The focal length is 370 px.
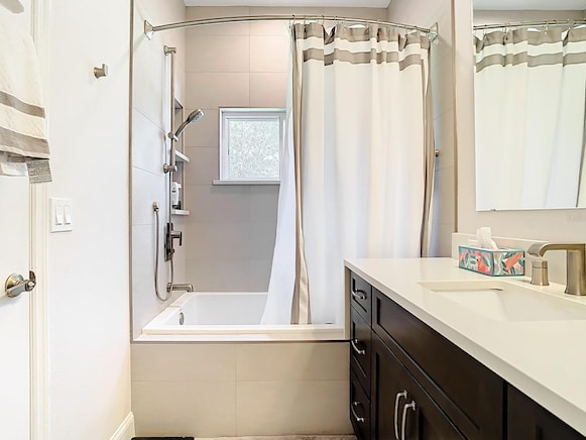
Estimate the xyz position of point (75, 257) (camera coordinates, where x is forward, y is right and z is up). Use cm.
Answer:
(132, -78, -14)

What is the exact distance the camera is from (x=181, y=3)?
9.06ft

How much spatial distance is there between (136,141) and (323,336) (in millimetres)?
1364

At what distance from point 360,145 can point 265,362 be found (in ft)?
3.98

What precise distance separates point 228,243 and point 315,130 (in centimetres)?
135

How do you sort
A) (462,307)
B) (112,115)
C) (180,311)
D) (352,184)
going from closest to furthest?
(462,307)
(112,115)
(352,184)
(180,311)

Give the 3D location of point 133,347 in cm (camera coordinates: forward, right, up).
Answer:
(183, -79, -63)

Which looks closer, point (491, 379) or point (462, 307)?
point (491, 379)

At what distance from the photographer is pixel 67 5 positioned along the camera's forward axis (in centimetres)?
125

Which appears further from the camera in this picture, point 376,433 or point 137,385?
point 137,385

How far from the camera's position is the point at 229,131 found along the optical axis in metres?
3.06

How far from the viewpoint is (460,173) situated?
1896 millimetres

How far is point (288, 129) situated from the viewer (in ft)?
6.59

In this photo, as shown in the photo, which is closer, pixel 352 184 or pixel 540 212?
pixel 540 212

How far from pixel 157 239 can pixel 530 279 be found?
6.18ft

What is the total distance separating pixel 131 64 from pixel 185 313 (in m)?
1.57

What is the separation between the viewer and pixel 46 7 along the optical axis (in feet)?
3.72

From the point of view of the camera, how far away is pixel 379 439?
1291mm

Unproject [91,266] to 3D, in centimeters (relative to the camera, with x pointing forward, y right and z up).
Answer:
(145, -79, -18)

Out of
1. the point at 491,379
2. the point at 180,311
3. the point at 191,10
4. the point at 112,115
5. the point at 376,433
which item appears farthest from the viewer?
the point at 191,10

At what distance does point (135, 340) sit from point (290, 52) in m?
1.69

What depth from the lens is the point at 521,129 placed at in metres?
1.46

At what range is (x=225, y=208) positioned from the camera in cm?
295
